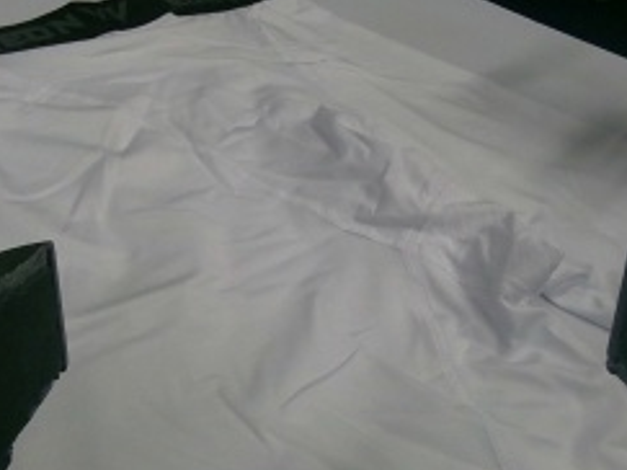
Is the distance from the camera to point (166, 442) smaller than the distance from the camera to point (70, 174)? Answer yes or no.
Yes
How far back from the lens is point (375, 163)?
About 296 mm.
Please give distance of point (199, 174) from point (434, 29).
About 313 mm apart.
Kindly provide the distance between the shorts located at (256, 238) and point (336, 19).
Around 275 mm.
Let me know the depth of point (199, 174).
Its depth is about 252 mm.
What's the depth to the shorts located at (256, 238)?
That's 230 mm.
